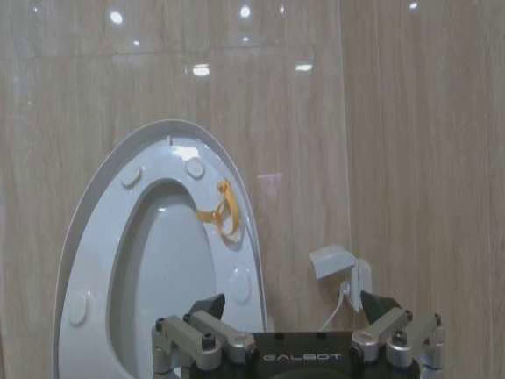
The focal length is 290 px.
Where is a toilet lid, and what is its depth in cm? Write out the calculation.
Location: (143, 256)
Edge pixels: (59, 271), (259, 269)
Apparent size = sqrt((259 - 59)**2 + (271 - 269)**2) = 200 px
Physical size ~ 36.5 cm
Distance = focal length * physical size / apparent size = 290 * 36.5 / 200 = 52.9 cm
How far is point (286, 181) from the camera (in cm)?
87.2
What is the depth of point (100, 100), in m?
0.810
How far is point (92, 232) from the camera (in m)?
0.540
